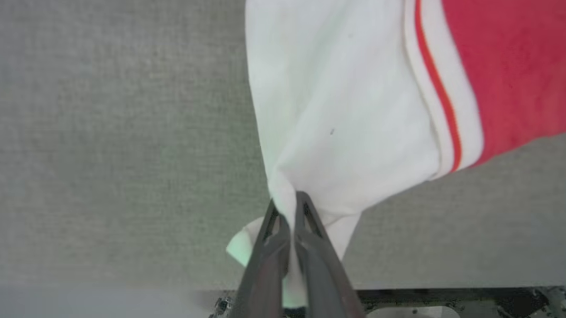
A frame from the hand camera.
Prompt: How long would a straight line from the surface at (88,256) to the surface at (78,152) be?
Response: 67 millimeters

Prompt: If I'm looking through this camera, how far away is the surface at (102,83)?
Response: 119 millimeters

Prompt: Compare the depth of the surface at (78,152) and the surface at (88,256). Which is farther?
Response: the surface at (88,256)

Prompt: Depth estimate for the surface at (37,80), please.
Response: 121 millimeters

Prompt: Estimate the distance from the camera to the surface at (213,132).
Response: 122 millimeters

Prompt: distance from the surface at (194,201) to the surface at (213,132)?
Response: 39 millimeters

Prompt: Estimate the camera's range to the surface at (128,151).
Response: 128 millimeters

